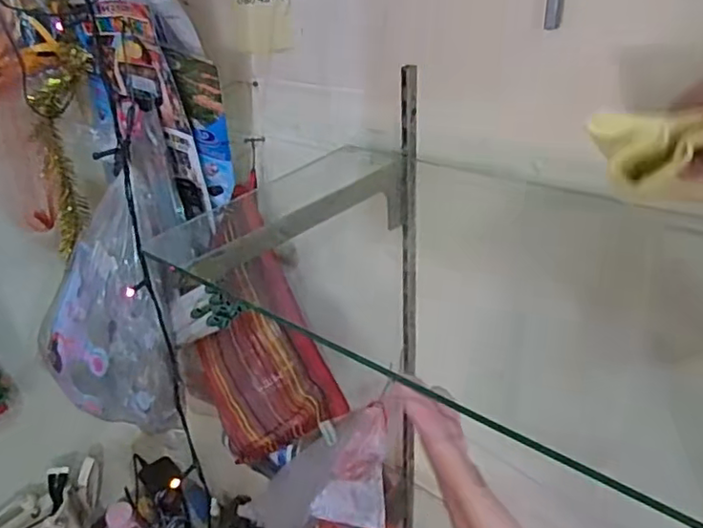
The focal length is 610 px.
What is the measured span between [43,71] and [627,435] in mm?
802

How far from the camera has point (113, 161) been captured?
2.401 ft

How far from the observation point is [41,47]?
29.90 inches

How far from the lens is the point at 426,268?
62.2 centimetres

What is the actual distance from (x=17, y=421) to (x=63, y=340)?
15.06 inches

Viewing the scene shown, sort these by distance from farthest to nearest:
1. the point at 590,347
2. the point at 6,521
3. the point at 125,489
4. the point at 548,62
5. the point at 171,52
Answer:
the point at 125,489, the point at 6,521, the point at 171,52, the point at 590,347, the point at 548,62

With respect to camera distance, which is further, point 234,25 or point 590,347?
point 234,25

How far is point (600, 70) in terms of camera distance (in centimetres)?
44.0

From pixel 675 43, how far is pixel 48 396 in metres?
1.091

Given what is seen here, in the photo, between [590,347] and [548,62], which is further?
[590,347]

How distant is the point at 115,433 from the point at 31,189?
0.580m

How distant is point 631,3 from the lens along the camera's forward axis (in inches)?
16.27

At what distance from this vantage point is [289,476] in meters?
0.765

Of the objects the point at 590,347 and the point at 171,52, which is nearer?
the point at 590,347

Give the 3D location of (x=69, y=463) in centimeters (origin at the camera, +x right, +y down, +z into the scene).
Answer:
(-53.5, 37.3, 108.5)

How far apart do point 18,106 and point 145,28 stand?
280 millimetres

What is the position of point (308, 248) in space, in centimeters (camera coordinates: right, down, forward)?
(-5.6, -1.9, 69.8)

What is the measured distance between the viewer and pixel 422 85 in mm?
530

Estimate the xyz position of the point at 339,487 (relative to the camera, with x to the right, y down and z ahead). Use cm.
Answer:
(-2.1, 24.9, 70.2)

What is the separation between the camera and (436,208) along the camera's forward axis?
0.589 m

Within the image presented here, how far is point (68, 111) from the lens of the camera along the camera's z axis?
0.811 metres

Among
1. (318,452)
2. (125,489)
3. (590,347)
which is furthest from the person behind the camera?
(125,489)

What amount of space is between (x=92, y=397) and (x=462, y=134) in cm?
58.9
